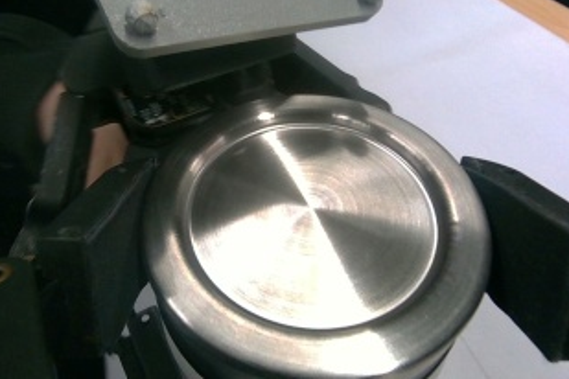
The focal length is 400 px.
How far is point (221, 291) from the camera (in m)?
0.066
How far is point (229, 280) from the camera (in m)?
0.067
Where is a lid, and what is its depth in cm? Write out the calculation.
Pixel: (315, 232)
Edges: (146, 233), (486, 238)
Size in the image = √((486 - 146)² + (238 - 233)²) = 340 px
Physical size ≈ 6.1 cm
Depth = focal length · physical size / size in the image = 400 · 6.1 / 340 = 7.2 cm
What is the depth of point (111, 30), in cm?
7.4
